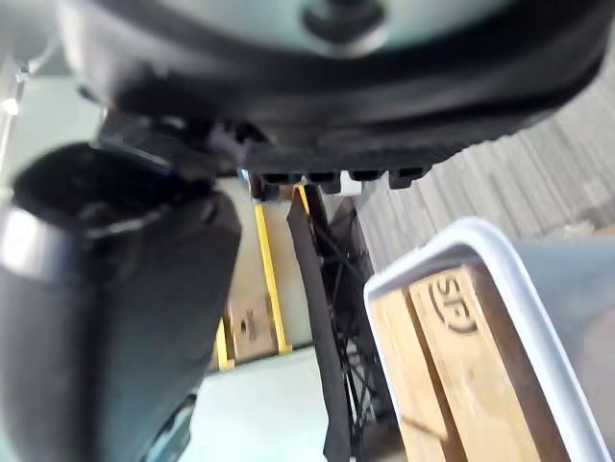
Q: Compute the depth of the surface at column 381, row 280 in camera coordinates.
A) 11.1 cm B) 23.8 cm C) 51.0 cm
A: C)
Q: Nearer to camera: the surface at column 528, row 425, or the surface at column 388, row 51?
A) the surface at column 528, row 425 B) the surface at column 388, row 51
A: B)
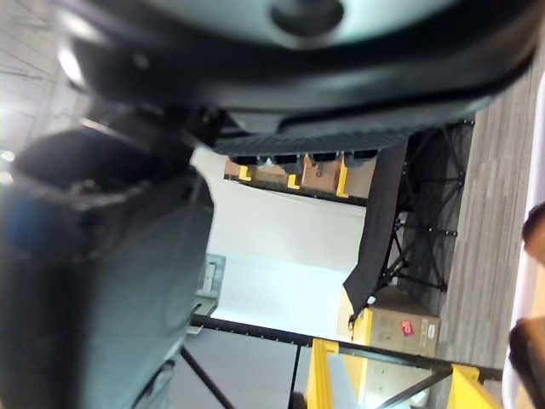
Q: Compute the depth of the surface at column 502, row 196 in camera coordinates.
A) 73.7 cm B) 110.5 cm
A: B)
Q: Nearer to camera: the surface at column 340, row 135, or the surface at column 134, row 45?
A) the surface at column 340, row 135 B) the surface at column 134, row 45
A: B)
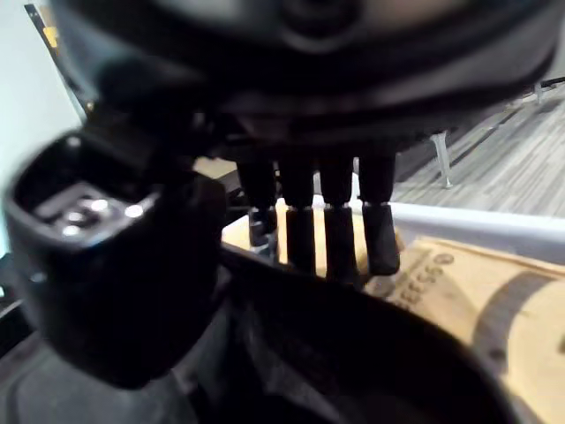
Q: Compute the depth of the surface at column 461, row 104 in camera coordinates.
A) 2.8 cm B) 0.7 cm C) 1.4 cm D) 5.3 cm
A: D)
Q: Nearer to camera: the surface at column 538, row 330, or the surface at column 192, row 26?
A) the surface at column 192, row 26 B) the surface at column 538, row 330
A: A)
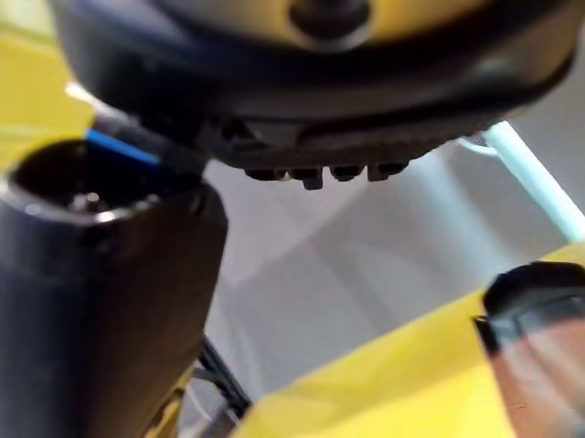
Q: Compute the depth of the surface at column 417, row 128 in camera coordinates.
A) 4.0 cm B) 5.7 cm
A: B)
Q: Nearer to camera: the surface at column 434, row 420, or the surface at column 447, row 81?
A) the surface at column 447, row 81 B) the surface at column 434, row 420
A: A)
